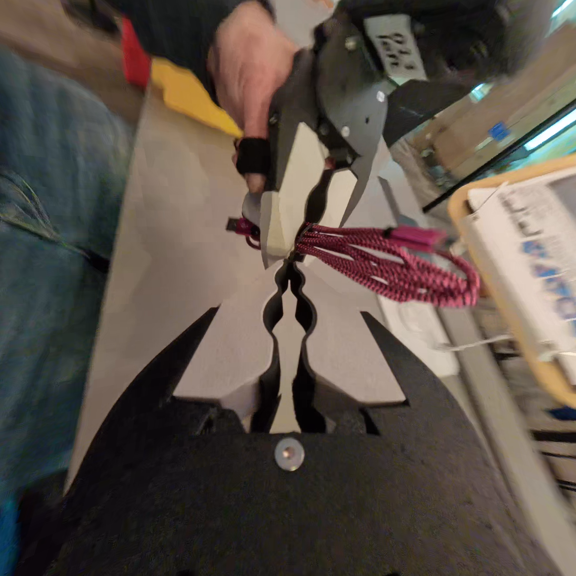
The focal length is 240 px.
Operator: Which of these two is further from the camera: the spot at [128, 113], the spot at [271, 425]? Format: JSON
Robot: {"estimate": "spot at [128, 113]"}
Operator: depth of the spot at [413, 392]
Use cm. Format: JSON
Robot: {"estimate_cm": 6.6}
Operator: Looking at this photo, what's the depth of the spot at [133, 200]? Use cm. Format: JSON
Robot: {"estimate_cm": 28.7}
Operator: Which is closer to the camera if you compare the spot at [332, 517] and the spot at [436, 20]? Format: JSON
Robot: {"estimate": "spot at [332, 517]"}
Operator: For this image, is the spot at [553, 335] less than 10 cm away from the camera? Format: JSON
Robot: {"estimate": false}
